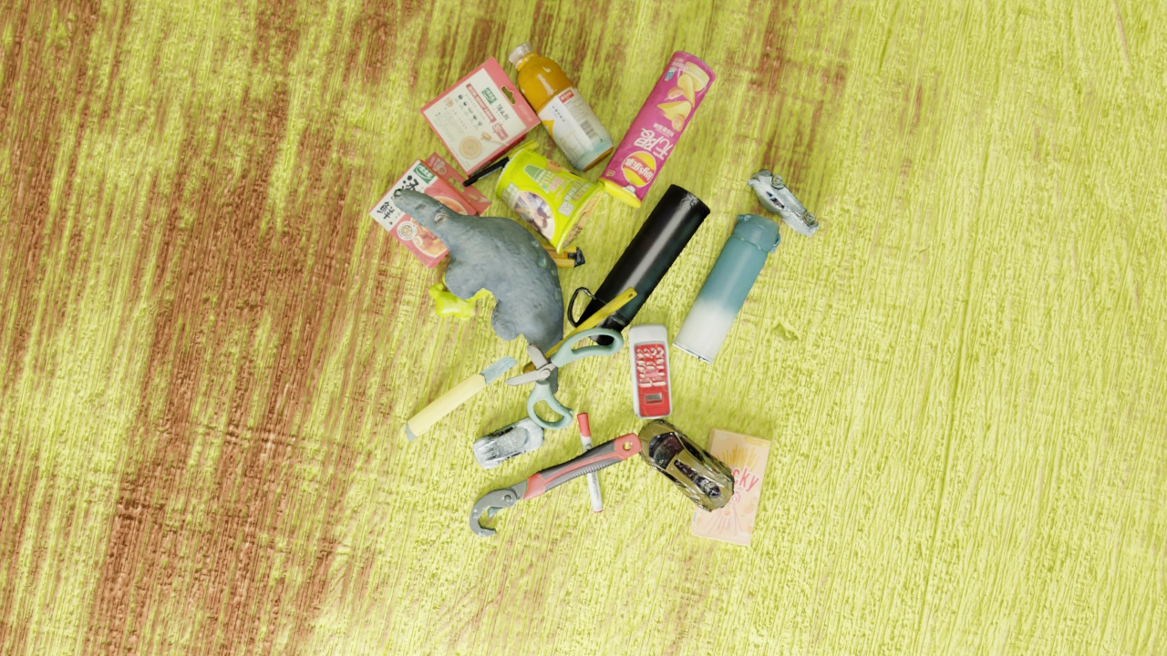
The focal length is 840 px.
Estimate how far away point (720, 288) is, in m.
1.141
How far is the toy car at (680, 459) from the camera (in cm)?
117.9
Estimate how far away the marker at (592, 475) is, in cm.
119.9
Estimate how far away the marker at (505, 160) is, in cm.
116.7
